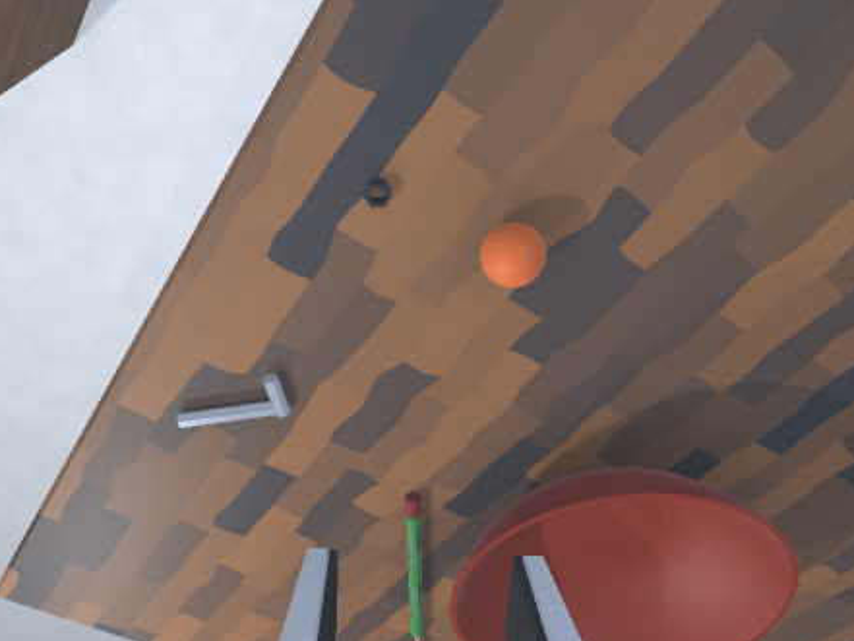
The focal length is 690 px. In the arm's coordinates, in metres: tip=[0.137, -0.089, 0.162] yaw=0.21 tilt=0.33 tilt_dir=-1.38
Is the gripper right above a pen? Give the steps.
Pen: at (415, 564)
Where the gripper would land: (413, 188)
Gap right in the image ~ 0.015 m
Gap up in the image ~ -0.227 m
Image right, in the arm's axes = (cos(yaw), sin(yaw)) = (cos(0.21), sin(0.21)) = (0.978, 0.208)
Image up, in the arm's axes = (-sin(yaw), cos(yaw)) = (-0.208, 0.978)
Move = gap right * image right + gap up * image up = 0.015 * (0.978, 0.208) + (-0.227) * (-0.208, 0.978) = (0.062, -0.219) m
New position = tip + move = (0.137, -0.089) + (0.062, -0.219) = (0.199, -0.308) m
Distance to move = sqrt(0.062**2 + (-0.219)**2) = 0.228 m
Lined up (within 0.02 m)? 0.228 >= 0.02, so no
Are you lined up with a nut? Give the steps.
Nut: at (378, 200)
Where the gripper would land: (413, 188)
Gap right in the image ~ -0.013 m
Gap up in the image ~ -0.004 m
Image right, in the arm's axes = (cos(yaw), sin(yaw)) = (cos(0.21), sin(0.21)) = (0.978, 0.208)
Image up, in the arm's axes = (-sin(yaw), cos(yaw)) = (-0.208, 0.978)
Move = gap right * image right + gap up * image up = -0.013 * (0.978, 0.208) + (-0.004) * (-0.208, 0.978) = (-0.012, -0.007) m
New position = tip + move = (0.137, -0.089) + (-0.012, -0.007) = (0.125, -0.096) m
Distance to move = sqrt((-0.012)**2 + (-0.007)**2) = 0.014 m
Lined up (within 0.02 m)? 0.014 < 0.02, so yes
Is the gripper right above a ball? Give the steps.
Ball: at (514, 254)
Where the gripper would land: (413, 188)
Gap right in the image ~ 0.038 m
Gap up in the image ~ -0.013 m
Image right, in the arm's axes = (cos(yaw), sin(yaw)) = (cos(0.21), sin(0.21)) = (0.978, 0.208)
Image up, in the arm's axes = (-sin(yaw), cos(yaw)) = (-0.208, 0.978)
Move = gap right * image right + gap up * image up = 0.038 * (0.978, 0.208) + (-0.013) * (-0.208, 0.978) = (0.040, -0.005) m
New position = tip + move = (0.137, -0.089) + (0.040, -0.005) = (0.177, -0.094) m
Distance to move = sqrt(0.040**2 + (-0.005)**2) = 0.040 m
Lined up (within 0.02 m)? 0.040 >= 0.02, so no
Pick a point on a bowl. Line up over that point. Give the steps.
Bowl: at (634, 572)
Where the gripper would land: (413, 188)
Gap right in the image ~ 0.143 m
Gap up in the image ~ -0.229 m
Image right, in the arm's axes = (cos(yaw), sin(yaw)) = (cos(0.21), sin(0.21)) = (0.978, 0.208)
Image up, in the arm's axes = (-sin(yaw), cos(yaw)) = (-0.208, 0.978)
Move = gap right * image right + gap up * image up = 0.143 * (0.978, 0.208) + (-0.229) * (-0.208, 0.978) = (0.187, -0.194) m
New position = tip + move = (0.137, -0.089) + (0.187, -0.194) = (0.324, -0.283) m
Distance to move = sqrt(0.187**2 + (-0.194)**2) = 0.269 m
Lined up to begin with (within 0.02 m)? 0.269 >= 0.02, so no
